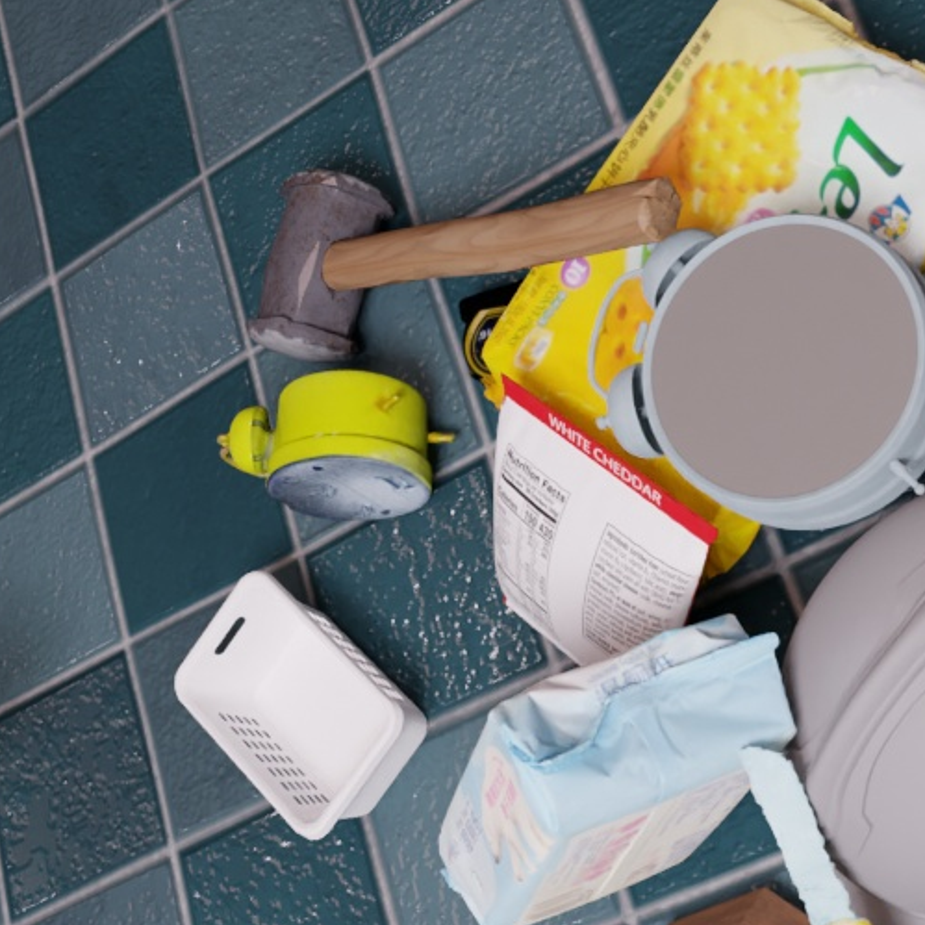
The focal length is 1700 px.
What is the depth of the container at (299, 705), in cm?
85.7
